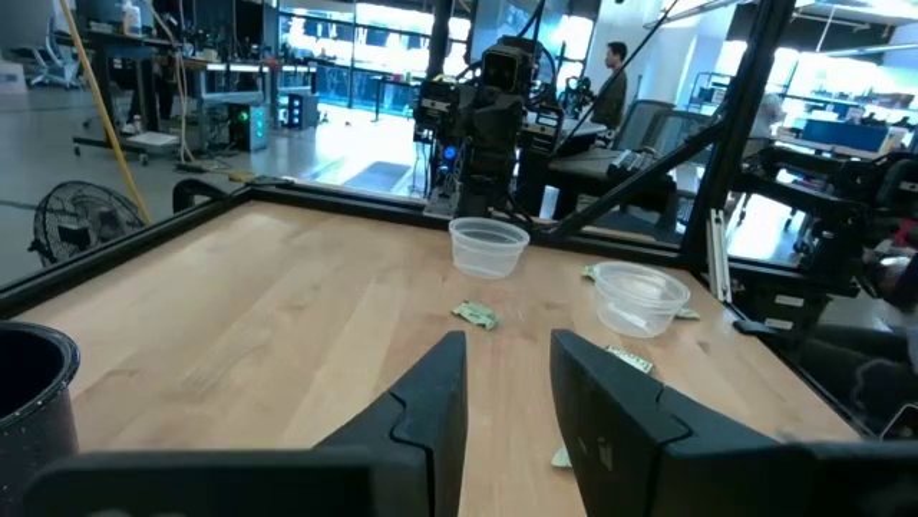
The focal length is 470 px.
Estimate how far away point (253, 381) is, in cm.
35.2
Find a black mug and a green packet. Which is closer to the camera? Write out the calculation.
Black mug: at (39, 354), depth: about 22.8 cm
Green packet: at (469, 310), depth: about 50.8 cm
Depths: 22.8 < 50.8
Answer: black mug
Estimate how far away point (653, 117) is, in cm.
258.5
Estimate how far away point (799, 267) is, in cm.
77.9
